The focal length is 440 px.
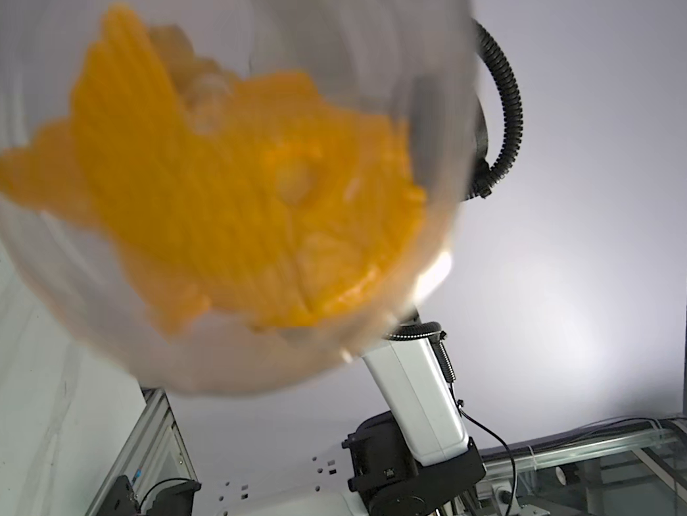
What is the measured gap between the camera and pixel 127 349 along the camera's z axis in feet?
0.19

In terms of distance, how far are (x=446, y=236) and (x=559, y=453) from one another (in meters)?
0.90

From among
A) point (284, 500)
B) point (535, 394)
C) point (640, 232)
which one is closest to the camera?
point (284, 500)

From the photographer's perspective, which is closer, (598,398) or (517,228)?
(517,228)

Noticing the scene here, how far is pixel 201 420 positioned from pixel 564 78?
2.670 feet

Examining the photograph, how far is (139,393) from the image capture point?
701 millimetres

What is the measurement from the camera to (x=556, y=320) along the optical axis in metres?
0.82

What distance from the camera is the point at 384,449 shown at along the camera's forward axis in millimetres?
421

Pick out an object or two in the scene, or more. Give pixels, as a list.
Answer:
- jar (213, 143)

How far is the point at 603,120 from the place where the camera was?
2.453 feet

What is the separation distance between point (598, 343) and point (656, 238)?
0.606ft

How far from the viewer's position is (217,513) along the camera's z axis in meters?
0.47

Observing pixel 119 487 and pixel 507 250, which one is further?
pixel 507 250

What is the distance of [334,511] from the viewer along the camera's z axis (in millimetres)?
439

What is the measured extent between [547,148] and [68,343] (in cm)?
75.8

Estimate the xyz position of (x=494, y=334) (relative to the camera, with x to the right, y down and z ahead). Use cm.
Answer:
(26.1, 13.1, 82.3)

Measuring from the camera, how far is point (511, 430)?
87.5cm

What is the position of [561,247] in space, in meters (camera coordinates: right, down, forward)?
(0.353, -0.013, 0.791)
